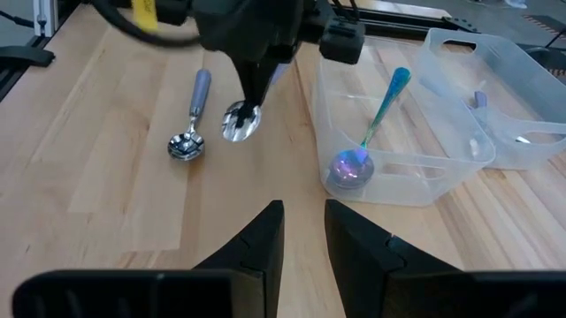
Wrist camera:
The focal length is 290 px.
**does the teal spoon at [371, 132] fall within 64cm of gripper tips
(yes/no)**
Yes.

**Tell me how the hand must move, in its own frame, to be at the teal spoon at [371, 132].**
10.0cm right; 3.5cm down; 24.3cm forward.

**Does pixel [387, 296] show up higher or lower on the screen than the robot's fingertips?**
Lower.

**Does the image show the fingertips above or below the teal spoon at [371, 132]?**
Below.

